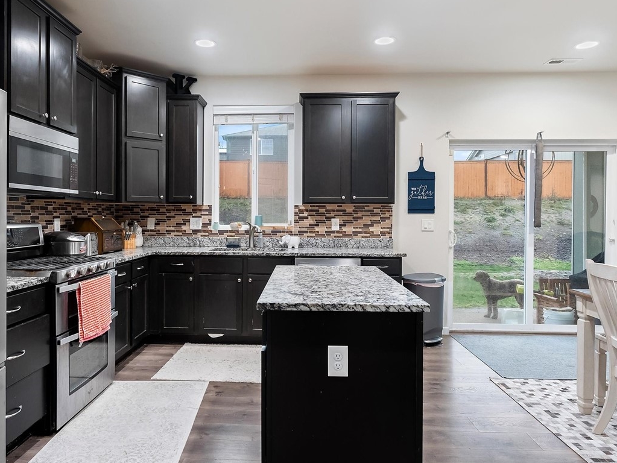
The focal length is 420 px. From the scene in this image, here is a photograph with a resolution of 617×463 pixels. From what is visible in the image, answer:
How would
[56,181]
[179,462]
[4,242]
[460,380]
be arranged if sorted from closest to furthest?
[4,242] → [179,462] → [56,181] → [460,380]

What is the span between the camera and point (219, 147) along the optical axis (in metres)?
4.60

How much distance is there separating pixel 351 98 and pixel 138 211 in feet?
8.57

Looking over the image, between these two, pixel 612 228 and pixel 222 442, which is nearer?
pixel 222 442

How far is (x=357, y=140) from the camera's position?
429 cm

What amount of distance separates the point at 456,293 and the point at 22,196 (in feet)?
14.0

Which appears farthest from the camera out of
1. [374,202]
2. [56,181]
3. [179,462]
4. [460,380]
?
[374,202]

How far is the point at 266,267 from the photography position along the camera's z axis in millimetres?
4017

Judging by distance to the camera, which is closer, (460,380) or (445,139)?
(460,380)

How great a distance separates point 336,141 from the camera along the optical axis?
169 inches

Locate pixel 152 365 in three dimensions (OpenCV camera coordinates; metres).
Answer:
(-1.30, 1.11, 3.42)

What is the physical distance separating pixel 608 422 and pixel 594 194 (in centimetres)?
303

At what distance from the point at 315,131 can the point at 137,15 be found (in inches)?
76.4

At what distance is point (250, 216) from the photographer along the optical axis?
4.64m

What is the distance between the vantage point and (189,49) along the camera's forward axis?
369 cm

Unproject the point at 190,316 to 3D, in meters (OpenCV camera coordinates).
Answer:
(-1.16, 0.82, 4.01)

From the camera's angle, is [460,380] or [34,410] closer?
[34,410]

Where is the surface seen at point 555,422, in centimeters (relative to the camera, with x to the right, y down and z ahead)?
(148, 115, 267)

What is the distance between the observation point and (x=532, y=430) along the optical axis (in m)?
2.57

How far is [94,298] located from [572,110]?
16.2 ft

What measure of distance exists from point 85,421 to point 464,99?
14.7 ft

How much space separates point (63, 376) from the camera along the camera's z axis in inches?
92.7

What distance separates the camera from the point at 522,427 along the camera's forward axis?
2.59 m
